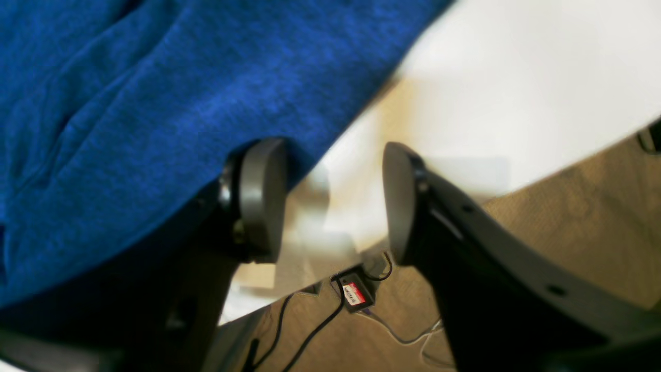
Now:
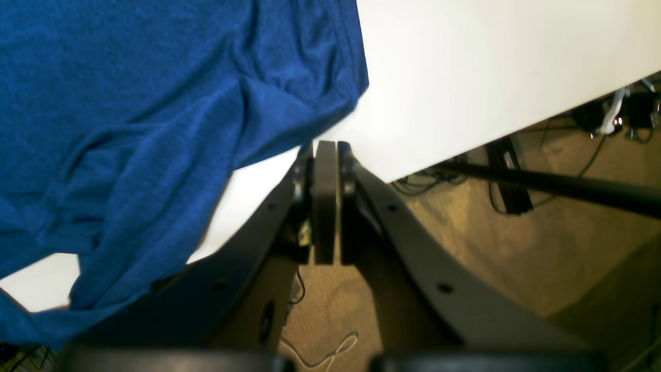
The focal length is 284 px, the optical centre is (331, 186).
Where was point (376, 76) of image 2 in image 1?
out of view
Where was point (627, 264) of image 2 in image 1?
out of view
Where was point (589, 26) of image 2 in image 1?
out of view
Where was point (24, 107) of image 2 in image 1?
out of view
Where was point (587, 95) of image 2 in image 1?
out of view
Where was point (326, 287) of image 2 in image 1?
hidden
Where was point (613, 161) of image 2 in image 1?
out of view
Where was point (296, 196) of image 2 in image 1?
on the gripper
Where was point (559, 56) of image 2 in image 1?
out of view
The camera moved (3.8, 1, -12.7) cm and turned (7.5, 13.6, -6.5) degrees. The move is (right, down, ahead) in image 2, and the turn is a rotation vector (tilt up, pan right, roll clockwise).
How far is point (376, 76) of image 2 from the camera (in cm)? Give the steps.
Same point in image 1: out of view, so can't triangulate
Estimated depth ≈ 24.6 cm
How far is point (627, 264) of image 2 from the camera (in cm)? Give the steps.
Same point in image 1: out of view, so can't triangulate
Estimated depth ≈ 117.7 cm
